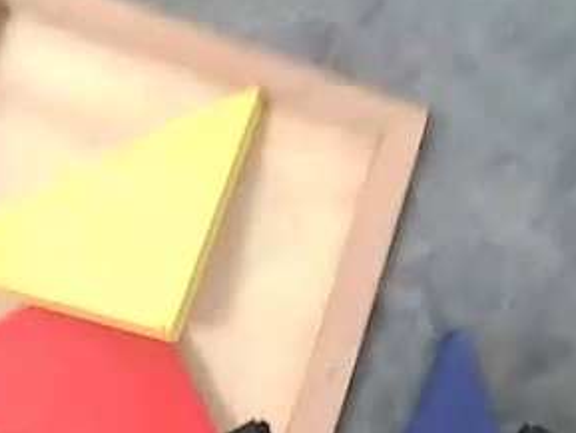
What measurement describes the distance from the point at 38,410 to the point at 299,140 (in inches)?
3.72

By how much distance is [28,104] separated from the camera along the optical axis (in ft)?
0.769

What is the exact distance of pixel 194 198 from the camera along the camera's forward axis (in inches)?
9.04

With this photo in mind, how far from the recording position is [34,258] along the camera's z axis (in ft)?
0.731

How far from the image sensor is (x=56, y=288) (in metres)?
0.221

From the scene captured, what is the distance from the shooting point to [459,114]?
24.9cm

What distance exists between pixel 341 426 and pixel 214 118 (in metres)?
0.086

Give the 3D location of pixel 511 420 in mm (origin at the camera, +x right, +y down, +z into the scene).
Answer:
(60, 55, 238)

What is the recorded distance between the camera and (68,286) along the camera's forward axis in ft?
0.728

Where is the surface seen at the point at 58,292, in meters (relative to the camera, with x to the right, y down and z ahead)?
(-0.056, 0.019, 0.221)

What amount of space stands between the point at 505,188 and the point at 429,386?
0.190 feet

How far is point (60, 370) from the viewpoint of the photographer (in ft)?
0.727

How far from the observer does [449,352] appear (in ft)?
0.765

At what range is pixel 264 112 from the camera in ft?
0.784

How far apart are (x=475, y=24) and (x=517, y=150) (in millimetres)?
37

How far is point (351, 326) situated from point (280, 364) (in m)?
0.021

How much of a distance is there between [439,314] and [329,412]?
0.041m

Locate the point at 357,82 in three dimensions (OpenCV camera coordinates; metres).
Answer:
(0.019, -0.036, 0.248)
